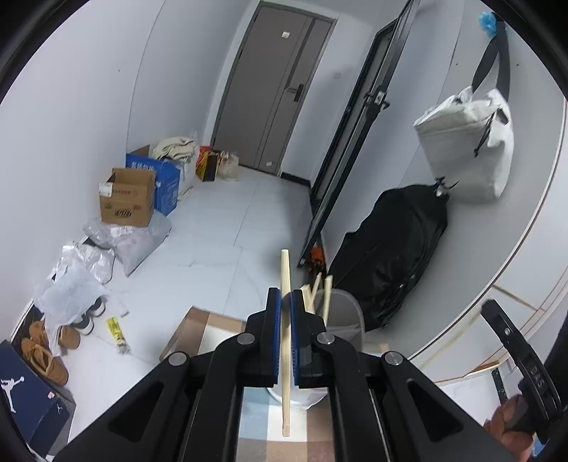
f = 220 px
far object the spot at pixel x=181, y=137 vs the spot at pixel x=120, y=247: the spot at pixel x=181, y=137
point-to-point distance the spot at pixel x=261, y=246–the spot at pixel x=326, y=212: 18.2 inches
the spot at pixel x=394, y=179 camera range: 30.0 inches
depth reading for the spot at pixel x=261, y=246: 51.1 inches
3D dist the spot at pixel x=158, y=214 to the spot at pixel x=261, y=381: 46.1 inches
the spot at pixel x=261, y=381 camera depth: 2.6 inches
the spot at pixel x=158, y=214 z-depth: 40.1 inches
